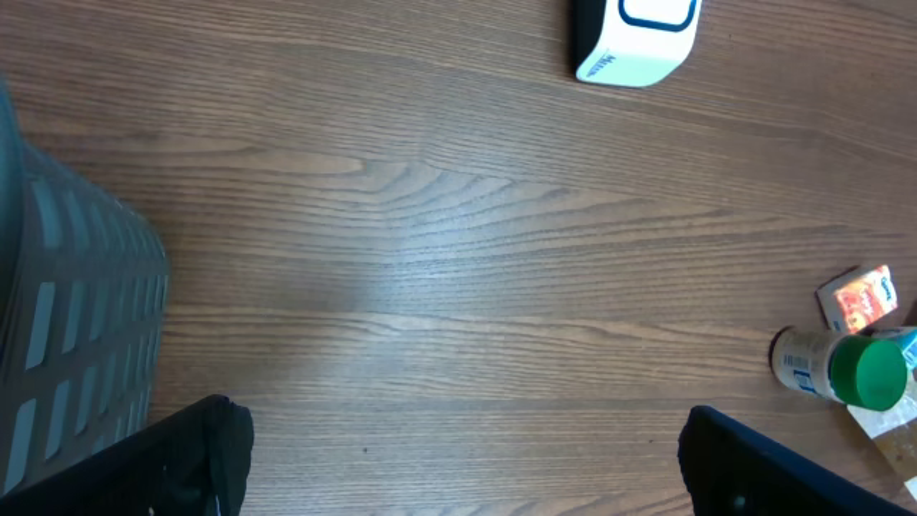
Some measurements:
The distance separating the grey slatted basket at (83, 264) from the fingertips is 0.165 m.
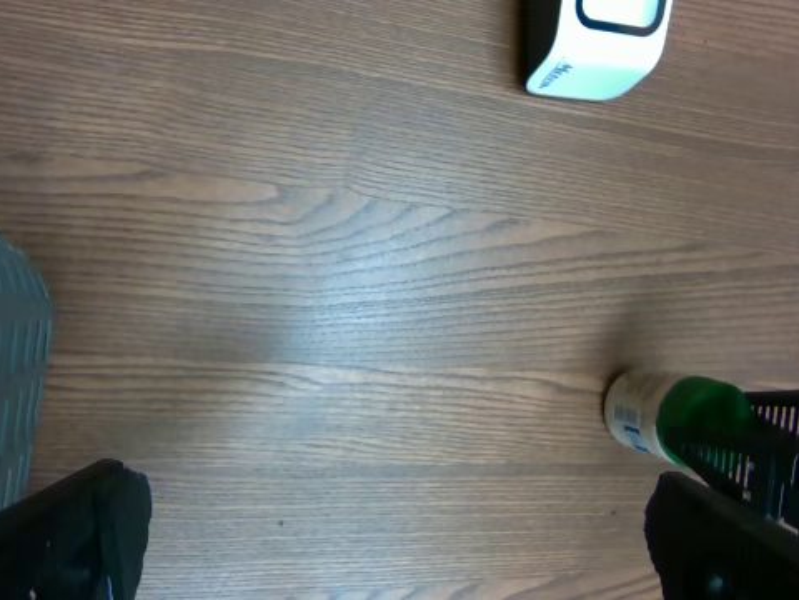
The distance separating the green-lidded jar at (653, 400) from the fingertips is 0.358 m.
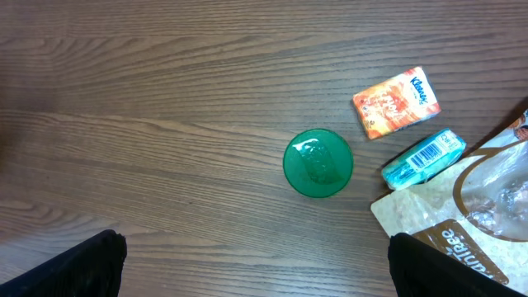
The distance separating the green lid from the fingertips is 0.163 m.
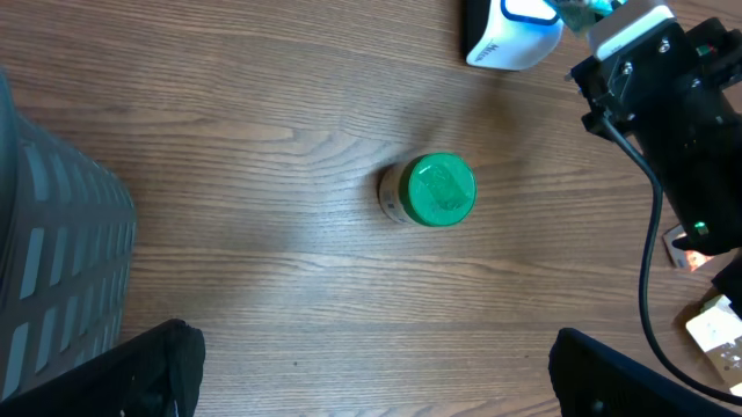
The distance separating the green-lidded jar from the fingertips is 0.238 m.
